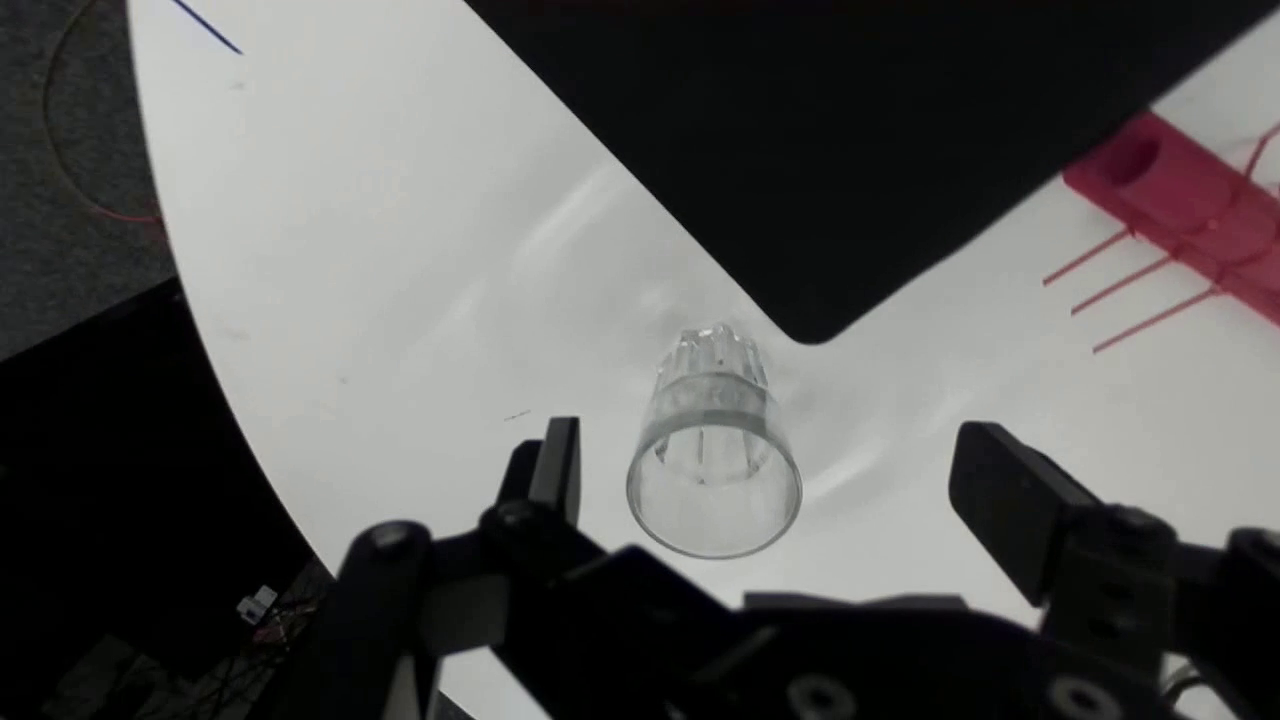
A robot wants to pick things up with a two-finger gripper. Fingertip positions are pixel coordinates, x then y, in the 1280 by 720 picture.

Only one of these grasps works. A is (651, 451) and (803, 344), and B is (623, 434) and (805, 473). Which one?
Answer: B

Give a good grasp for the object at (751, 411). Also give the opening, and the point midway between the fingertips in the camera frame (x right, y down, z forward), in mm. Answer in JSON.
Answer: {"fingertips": [[620, 443], [810, 447]], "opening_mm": 90, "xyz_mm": [40, 41, 327]}

